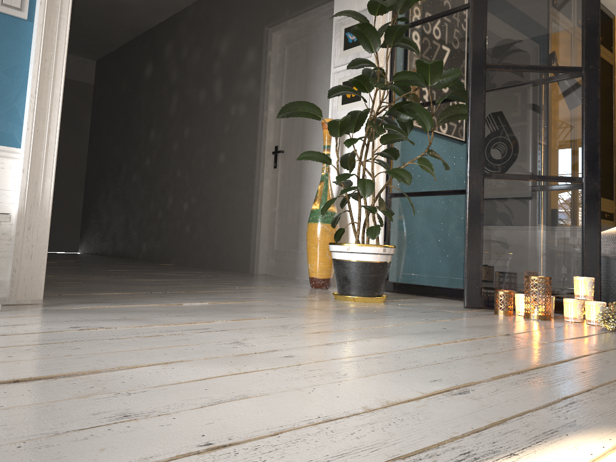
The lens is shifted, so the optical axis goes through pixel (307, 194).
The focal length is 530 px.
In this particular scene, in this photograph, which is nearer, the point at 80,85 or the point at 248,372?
the point at 248,372

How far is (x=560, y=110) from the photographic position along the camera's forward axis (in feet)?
8.67

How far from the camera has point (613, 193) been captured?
491 cm

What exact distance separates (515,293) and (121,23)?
609 cm

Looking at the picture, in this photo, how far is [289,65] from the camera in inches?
192

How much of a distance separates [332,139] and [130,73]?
453 centimetres

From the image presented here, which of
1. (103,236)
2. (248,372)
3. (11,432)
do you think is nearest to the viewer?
(11,432)

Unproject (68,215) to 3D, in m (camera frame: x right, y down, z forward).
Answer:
(-3.60, 0.31, 8.00)

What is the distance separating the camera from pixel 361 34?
3.00 meters

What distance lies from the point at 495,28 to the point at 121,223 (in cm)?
560

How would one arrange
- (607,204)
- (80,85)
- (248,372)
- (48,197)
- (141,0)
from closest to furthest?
(248,372) → (48,197) → (607,204) → (141,0) → (80,85)

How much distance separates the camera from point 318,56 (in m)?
4.59

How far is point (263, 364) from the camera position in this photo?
1.18 meters

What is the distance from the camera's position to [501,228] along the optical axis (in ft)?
8.52

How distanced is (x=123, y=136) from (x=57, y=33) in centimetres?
523

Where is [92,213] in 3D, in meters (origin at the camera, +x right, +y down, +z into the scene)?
(-3.14, 0.28, 7.78)

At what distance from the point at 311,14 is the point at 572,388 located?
159 inches

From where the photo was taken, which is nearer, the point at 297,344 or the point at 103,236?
the point at 297,344

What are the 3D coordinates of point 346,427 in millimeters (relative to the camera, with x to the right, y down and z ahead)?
(58, 349, 797)

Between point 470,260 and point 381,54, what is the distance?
5.50ft

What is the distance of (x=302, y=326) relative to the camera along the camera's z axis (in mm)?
1773

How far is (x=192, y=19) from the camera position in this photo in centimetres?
610

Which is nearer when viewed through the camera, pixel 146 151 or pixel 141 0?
pixel 141 0
